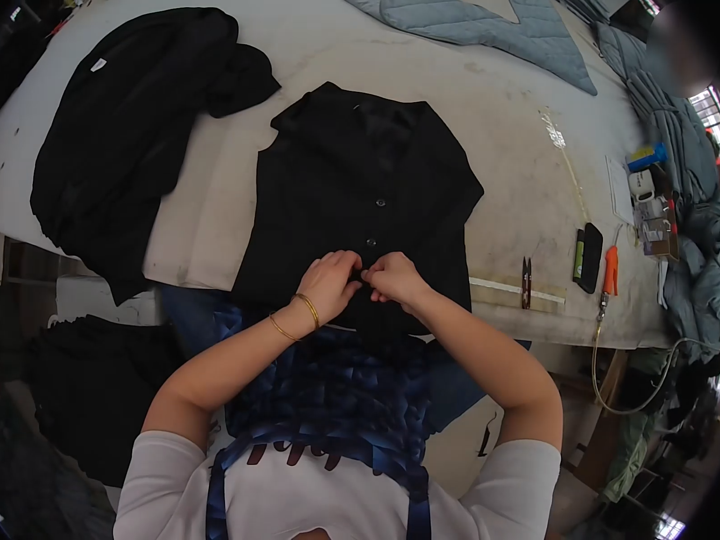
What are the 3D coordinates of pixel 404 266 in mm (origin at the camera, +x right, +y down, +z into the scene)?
(60, -5, 372)

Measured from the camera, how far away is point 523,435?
216 mm

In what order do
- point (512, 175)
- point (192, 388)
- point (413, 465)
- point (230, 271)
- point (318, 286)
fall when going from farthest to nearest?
point (512, 175)
point (230, 271)
point (318, 286)
point (192, 388)
point (413, 465)

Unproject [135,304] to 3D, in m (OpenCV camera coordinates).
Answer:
(-0.492, 0.074, 0.459)

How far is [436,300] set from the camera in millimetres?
328

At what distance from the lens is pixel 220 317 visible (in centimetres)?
44.6

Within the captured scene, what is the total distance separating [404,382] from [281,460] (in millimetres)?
331

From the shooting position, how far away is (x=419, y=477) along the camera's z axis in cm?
20.2

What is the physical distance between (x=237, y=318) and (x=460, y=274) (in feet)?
1.325

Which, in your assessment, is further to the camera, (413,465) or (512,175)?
(512,175)

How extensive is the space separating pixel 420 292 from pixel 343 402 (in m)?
0.197

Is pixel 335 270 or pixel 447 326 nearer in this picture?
pixel 447 326

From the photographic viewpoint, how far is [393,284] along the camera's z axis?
1.165 feet

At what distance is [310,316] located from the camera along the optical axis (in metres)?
0.353

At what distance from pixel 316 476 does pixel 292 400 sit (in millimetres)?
212

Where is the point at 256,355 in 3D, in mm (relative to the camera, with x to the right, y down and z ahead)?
(-130, 108, 320)

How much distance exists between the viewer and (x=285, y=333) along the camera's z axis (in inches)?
13.28

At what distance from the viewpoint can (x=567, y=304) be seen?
0.492 m

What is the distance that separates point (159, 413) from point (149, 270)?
0.277m

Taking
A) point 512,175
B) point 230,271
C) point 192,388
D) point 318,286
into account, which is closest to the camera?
point 192,388

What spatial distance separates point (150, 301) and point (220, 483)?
0.467 meters

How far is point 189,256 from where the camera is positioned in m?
0.403

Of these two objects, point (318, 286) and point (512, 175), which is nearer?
point (318, 286)
